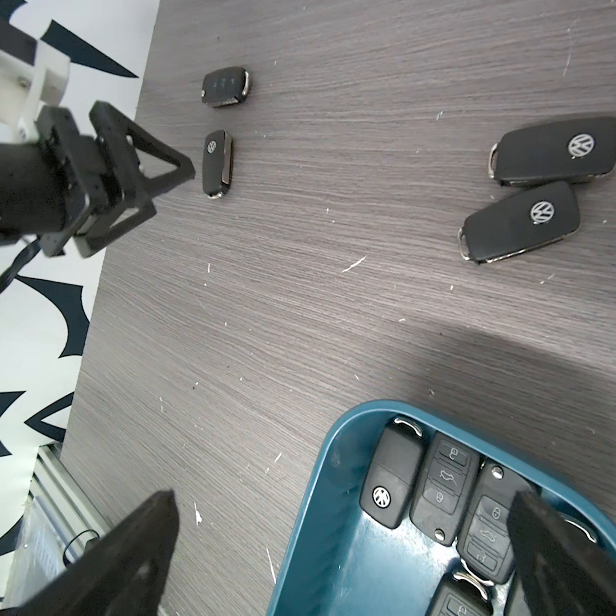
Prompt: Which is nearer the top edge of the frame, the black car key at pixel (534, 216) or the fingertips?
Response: the black car key at pixel (534, 216)

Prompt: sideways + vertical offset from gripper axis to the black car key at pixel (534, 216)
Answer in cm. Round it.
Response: 11 cm to the right, 4 cm up

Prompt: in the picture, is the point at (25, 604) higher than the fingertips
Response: no

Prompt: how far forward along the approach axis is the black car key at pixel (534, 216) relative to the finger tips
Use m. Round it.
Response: about 0.15 m

